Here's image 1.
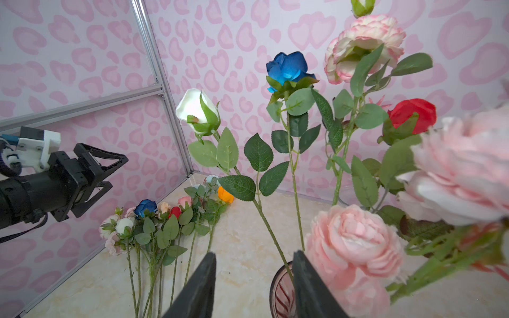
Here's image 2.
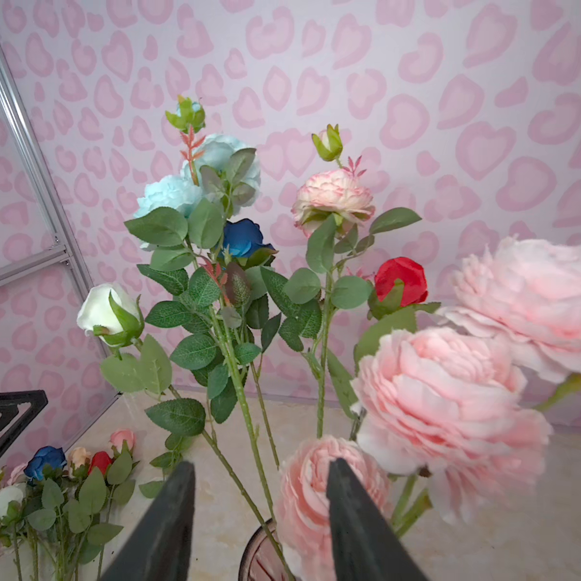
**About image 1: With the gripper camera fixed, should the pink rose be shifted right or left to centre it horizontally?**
Left.

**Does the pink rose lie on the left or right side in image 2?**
Right.

